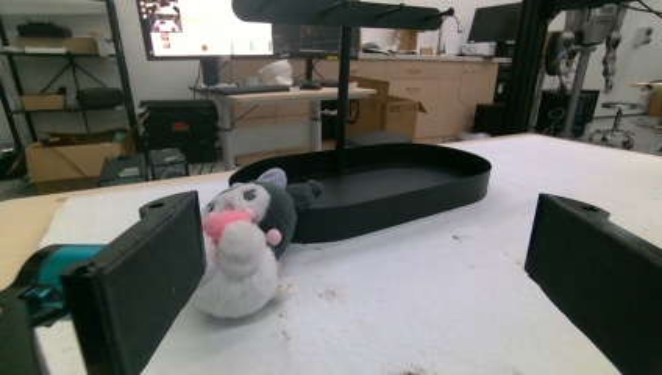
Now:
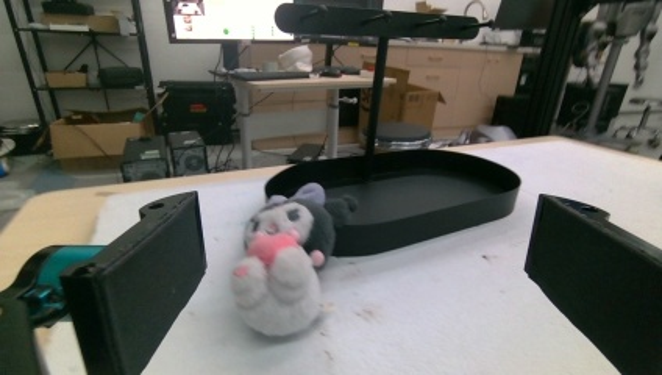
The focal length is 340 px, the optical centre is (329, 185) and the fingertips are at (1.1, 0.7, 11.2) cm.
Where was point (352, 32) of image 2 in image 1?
[314, 22]
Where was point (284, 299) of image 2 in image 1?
[234, 274]
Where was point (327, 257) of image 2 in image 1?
[285, 236]
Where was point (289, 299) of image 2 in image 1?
[239, 274]
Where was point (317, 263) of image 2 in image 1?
[274, 241]
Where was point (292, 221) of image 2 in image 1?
[248, 200]
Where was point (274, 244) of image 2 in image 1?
[223, 219]
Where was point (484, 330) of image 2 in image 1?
[452, 304]
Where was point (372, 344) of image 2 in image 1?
[332, 322]
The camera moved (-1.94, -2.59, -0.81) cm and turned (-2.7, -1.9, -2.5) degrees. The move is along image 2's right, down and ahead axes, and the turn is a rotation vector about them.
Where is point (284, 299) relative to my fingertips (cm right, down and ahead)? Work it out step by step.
Match in image 1: (234, 274)
Lens distortion: small
Corrected for the turn = (234, 274) rotated by (2.7, 1.9, 2.5) degrees = (244, 253)
Shift in y = 253 - 299 = -46 px
Pixels from centre = 253 - 185 = 68 px
Depth = (focal length · move down - pixels from centre · move ahead) / shift = (340 · (-2.59) - 68 · (-0.81)) / (-46) = (-880.6 - (-55.08)) / (-46) = -825.52 / (-46) = 17.9 cm
Right of the camera = (x - centre x) · depth / focal length = (284 - 329) · 17.9 / 340 = -2.4 cm
Down from the camera = (y - centre y) · depth / focal length = (299 - 185) · 17.9 / 340 = 6.0 cm
Offset = (right, down, depth) - fingertips = (-2.4, 6.0, 17.9) - (1.1, 0.7, 11.2) = (-3.5, 5.3, 6.7) cm
If I closed now, would that point be between the fingertips? no
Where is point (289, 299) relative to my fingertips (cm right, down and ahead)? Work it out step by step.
Match in image 1: (239, 274)
Lens distortion: small
Corrected for the turn = (239, 274) rotated by (2.7, 1.9, 2.5) degrees = (248, 253)
Shift in y = 253 - 299 = -46 px
Pixels from centre = 253 - 185 = 68 px
Depth = (focal length · move down - pixels from centre · move ahead) / shift = (340 · (-2.59) - 68 · (-0.81)) / (-46) = (-880.6 - (-55.08)) / (-46) = -825.52 / (-46) = 17.9 cm
Right of the camera = (x - centre x) · depth / focal length = (289 - 329) · 17.9 / 340 = -2.1 cm
Down from the camera = (y - centre y) · depth / focal length = (299 - 185) · 17.9 / 340 = 6.0 cm
Offset = (right, down, depth) - fingertips = (-2.1, 6.0, 17.9) - (1.1, 0.7, 11.2) = (-3.2, 5.3, 6.7) cm
If I closed now, would that point be between the fingertips? no
